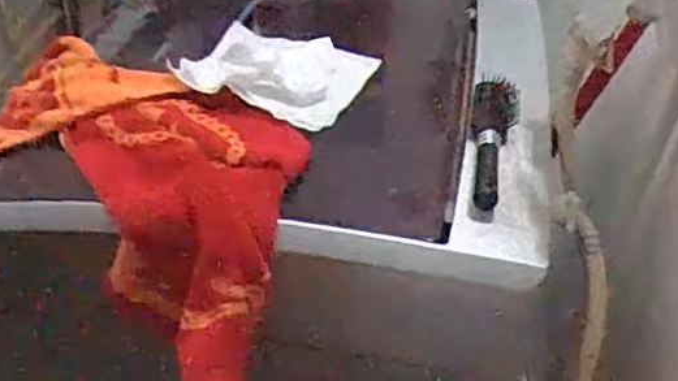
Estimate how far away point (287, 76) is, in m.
0.832
